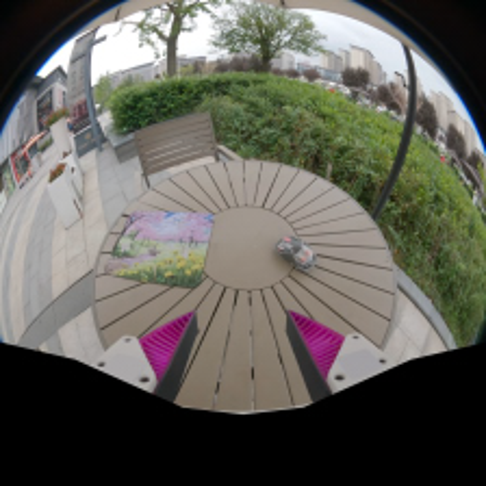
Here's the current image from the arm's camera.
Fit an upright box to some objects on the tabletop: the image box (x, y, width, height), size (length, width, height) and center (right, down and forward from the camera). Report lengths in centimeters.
1. small grey toy car: [276, 236, 41, 35], [9.9, 5.3, 2.9], [11.9, 2.3, 41.8] cm

